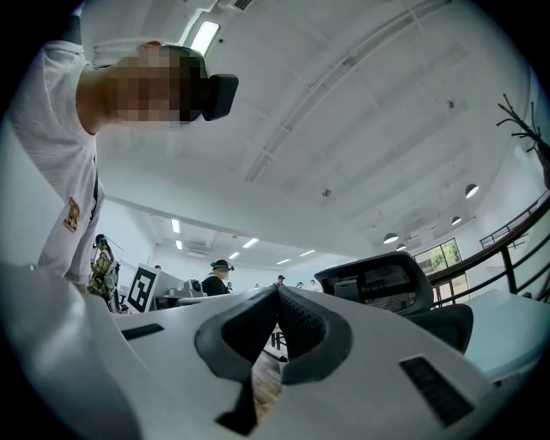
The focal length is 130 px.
Looking from the camera, how much further away is the spot at <305, 182> than the spot at <279, 99>? Reply in plain English.
The depth offset of the spot at <305, 182> relative to the spot at <279, 99> is 1.64 meters.
How much larger is the depth of the spot at <362, 215> than that of the spot at <387, 189>? Reply in plain English.
The depth of the spot at <362, 215> exceeds that of the spot at <387, 189> by 1.04 meters.
camera to the spot at <362, 189> longer than camera to the spot at <198, 139>? True or false?
True.
Checking: how far is the spot at <251, 119> from my camera right now? Reply in plain English.
The spot at <251, 119> is at a depth of 2.18 meters.
Estimate the distance that separates the spot at <305, 182> and the spot at <362, 215>. Reply in plain English.
The spot at <305, 182> and the spot at <362, 215> sit about 2.83 meters from each other.
